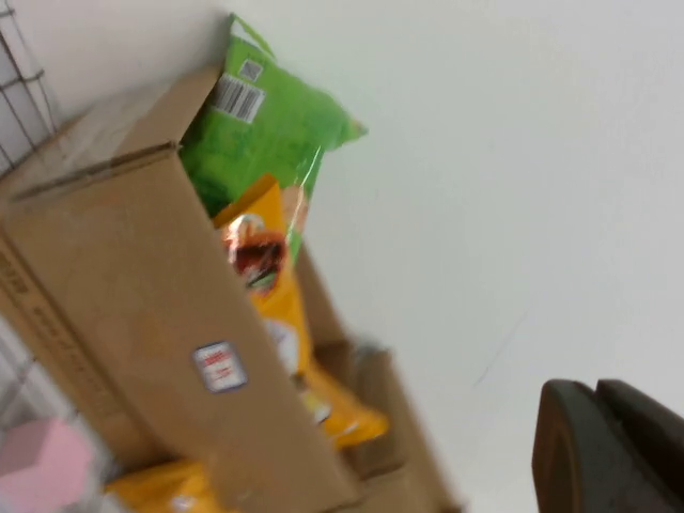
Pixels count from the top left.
which is nearer, the spot at pixel 632,48 or the spot at pixel 601,439
The spot at pixel 601,439.
quick q: the spot at pixel 317,276 farther from cam than the spot at pixel 273,215? True or false?
True.
Quick one: the spot at pixel 214,266 nearer the lens than the spot at pixel 611,229? True or false?
True.
Length of the straight line joining the spot at pixel 632,48 and the spot at pixel 273,215? No need to be exact. Spell it out.
Three hundred fifty-three millimetres.
